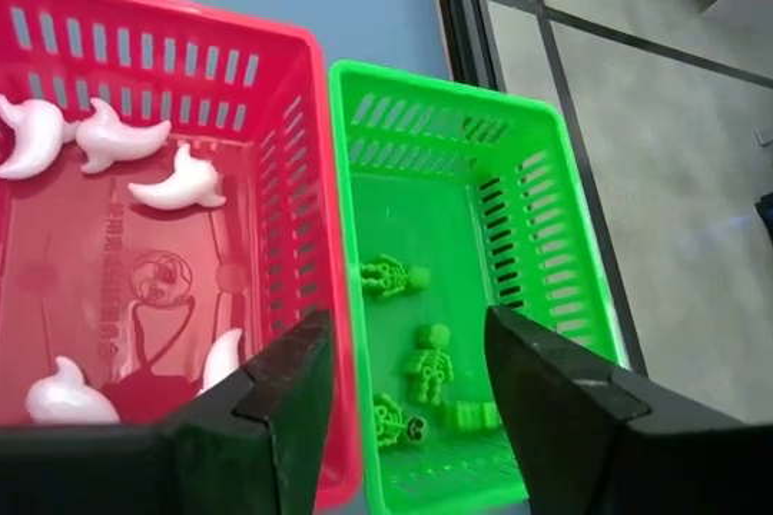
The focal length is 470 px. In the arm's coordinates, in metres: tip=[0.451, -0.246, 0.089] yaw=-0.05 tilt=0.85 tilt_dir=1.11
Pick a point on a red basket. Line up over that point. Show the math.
Red basket: at (52, 271)
Going straight down, the gripper lands at: (355, 358)
Gap right in the image ≈ -0.088 m
Gap up in the image ≈ 0.031 m
Image right, in the arm's axes = (cos(yaw), sin(yaw)) = (cos(-0.05), sin(-0.05)) = (0.999, -0.050)
Image up, in the arm's axes = (-sin(yaw), cos(yaw)) = (0.050, 0.999)
Move = gap right × image right + gap up × image up = -0.088 × (0.999, -0.050) + 0.031 × (0.050, 0.999) = (-0.086, 0.035) m
Target = tip + move = (0.451, -0.246) + (-0.086, 0.035) = (0.365, -0.211) m
Distance to move = √((-0.086)² + 0.035²) = 0.093 m
Lined up to begin with (within 0.02 m)? 0.093 ≥ 0.02, so no
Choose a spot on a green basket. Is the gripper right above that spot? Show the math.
Green basket: at (463, 200)
Going straight down, the gripper lands at: (355, 358)
Gap right in the image ≈ 0.078 m
Gap up in the image ≈ 0.094 m
Image right, in the arm's axes = (cos(yaw), sin(yaw)) = (cos(-0.05), sin(-0.05)) = (0.999, -0.050)
Image up, in the arm's axes = (-sin(yaw), cos(yaw)) = (0.050, 0.999)
Move = gap right × image right + gap up × image up = 0.078 × (0.999, -0.050) + 0.094 × (0.050, 0.999) = (0.083, 0.090) m
Target = tip + move = (0.451, -0.246) + (0.083, 0.090) = (0.534, -0.156) m
Distance to move = √(0.083² + 0.090²) = 0.122 m
Lined up (within 0.02 m)? 0.122 ≥ 0.02, so no
